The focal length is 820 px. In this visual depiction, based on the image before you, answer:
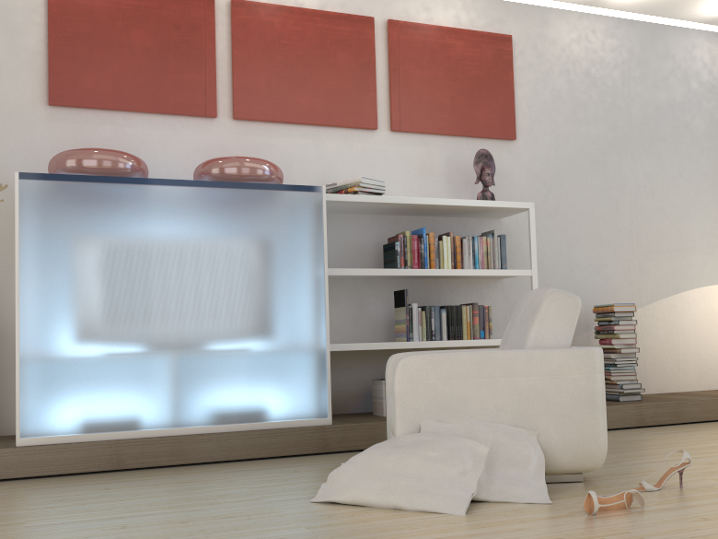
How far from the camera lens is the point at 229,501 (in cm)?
331

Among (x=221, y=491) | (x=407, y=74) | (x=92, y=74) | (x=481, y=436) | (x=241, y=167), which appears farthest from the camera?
(x=407, y=74)

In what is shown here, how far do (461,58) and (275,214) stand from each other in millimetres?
2147

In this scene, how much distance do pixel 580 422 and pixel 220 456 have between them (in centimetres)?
202

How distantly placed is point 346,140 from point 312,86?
0.43m

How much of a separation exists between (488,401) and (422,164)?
2.78 m

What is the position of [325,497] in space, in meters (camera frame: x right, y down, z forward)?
(-0.13, 0.90, 3.21)

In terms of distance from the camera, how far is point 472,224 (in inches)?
233

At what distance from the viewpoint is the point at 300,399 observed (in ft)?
15.3

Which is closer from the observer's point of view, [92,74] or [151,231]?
[151,231]

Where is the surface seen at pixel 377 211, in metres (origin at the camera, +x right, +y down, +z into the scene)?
(0.13, -0.39, 5.53)

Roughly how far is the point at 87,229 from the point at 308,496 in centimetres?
194

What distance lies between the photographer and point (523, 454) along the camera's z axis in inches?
128

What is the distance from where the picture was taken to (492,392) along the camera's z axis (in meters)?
3.37

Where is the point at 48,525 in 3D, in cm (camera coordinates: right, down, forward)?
(-113, 93, 297)

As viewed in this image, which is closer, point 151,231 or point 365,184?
point 151,231

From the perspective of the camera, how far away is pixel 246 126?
541 centimetres

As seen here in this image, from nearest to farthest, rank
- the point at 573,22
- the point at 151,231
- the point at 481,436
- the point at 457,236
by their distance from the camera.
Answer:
the point at 481,436, the point at 151,231, the point at 457,236, the point at 573,22

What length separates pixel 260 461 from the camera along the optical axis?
4471 millimetres

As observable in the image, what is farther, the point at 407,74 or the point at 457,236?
the point at 407,74

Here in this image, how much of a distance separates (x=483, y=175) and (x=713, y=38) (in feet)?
9.21

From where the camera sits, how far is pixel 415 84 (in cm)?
583

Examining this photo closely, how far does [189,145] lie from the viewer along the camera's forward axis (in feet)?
17.3
